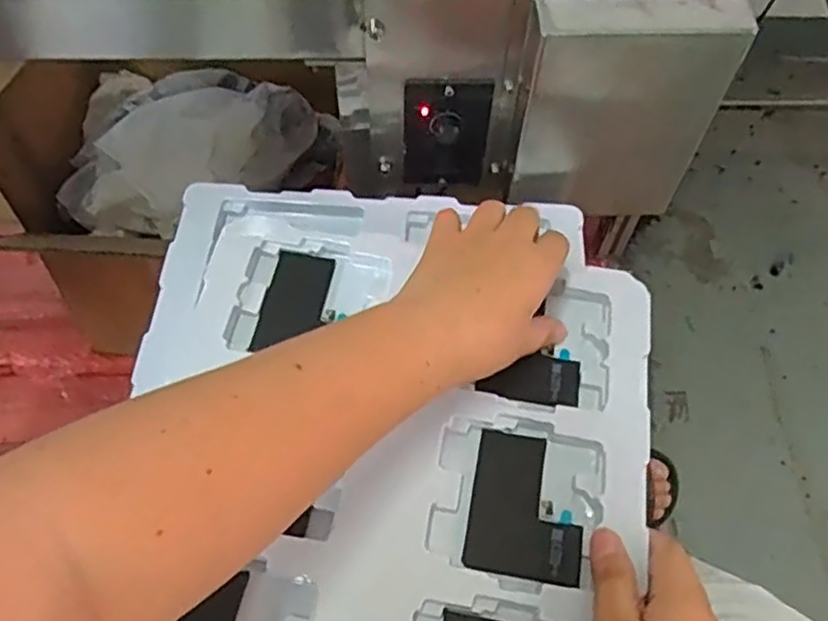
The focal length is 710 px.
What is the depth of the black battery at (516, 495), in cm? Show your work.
Endpoints: (522, 436), (522, 579)
True span: about 7.8 cm
Span in the image = 579 - 436 = 143 px
Distance = focal length * true span / span in the image = 710 * 7.8 / 143 = 38.7 cm
